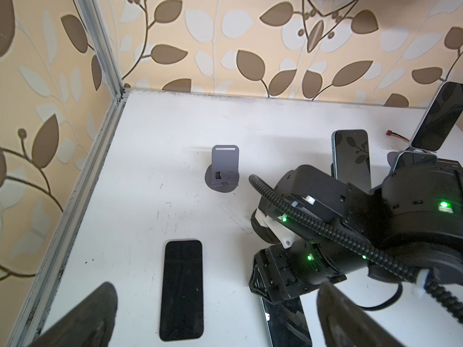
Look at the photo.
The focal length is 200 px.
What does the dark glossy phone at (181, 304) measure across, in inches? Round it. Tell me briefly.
Close to 3 inches.
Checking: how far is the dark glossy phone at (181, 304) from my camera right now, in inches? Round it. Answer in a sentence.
I'd estimate 13 inches.
